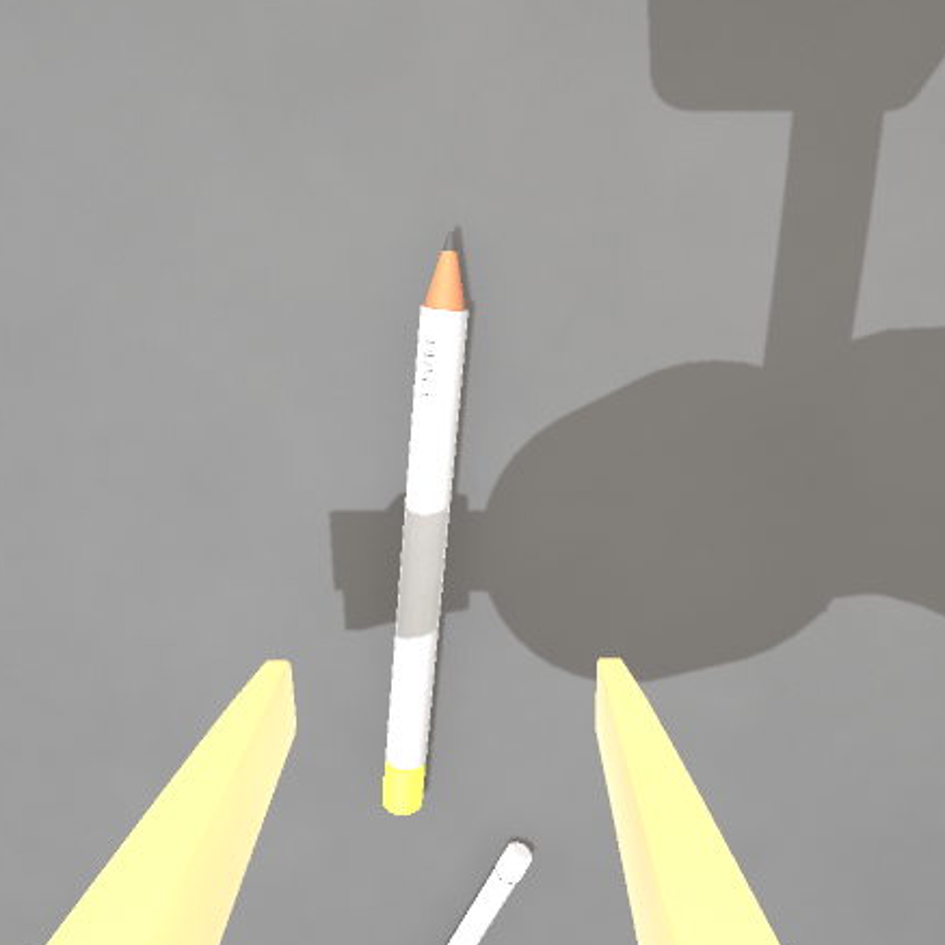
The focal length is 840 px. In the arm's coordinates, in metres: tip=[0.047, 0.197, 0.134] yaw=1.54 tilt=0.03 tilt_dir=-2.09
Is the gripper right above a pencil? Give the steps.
Pencil: at (474, 926)
Spot straight below the gripper: (456, 614)
Error right in the image: about 0.004 m
Error up in the image: about -0.088 m
Image right, in the arm's axes = (cos(yaw), sin(yaw)) = (cos(1.54), sin(1.54)) = (0.031, 1.000)
Image up, in the arm's axes = (-sin(yaw), cos(yaw)) = (-1.000, 0.031)
Move = error right * image right + error up * image up = 0.004 * (0.031, 1.000) + (-0.088) * (-1.000, 0.031) = (0.088, 0.001) m
Target = tip + move = (0.047, 0.197) + (0.088, 0.001) = (0.135, 0.198) m
Distance to move = sqrt(0.088^2 + 0.001^2) = 0.088 m
Lined up (within 0.02 m)? 0.088 >= 0.02, so no
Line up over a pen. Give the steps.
Pen: at (424, 530)
Spot straight below the gripper: (456, 614)
Error right in the image: about -0.006 m
Error up in the image: about 0.026 m
Image right, in the arm's axes = (cos(yaw), sin(yaw)) = (cos(1.54), sin(1.54)) = (0.031, 1.000)
Image up, in the arm's axes = (-sin(yaw), cos(yaw)) = (-1.000, 0.031)
Move = error right * image right + error up * image up = -0.006 * (0.031, 1.000) + 0.026 * (-1.000, 0.031) = (-0.026, -0.005) m
Target = tip + move = (0.047, 0.197) + (-0.026, -0.005) = (0.021, 0.192) m
Distance to move = sqrt((-0.026)^2 + (-0.005)^2) = 0.026 m
Lined up already (within 0.02 m)? 0.026 >= 0.02, so no
